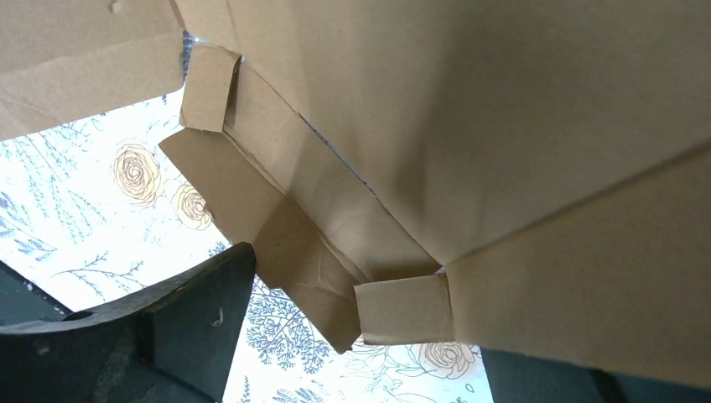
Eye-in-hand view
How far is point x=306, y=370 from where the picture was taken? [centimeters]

Around 19 centimeters.

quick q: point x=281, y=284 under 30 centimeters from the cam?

Yep.

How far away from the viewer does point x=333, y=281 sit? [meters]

Around 0.15 meters.

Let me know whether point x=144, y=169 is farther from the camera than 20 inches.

Nope.

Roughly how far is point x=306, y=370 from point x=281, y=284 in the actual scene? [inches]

Around 3 inches.

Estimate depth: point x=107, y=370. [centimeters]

Around 6 centimeters.

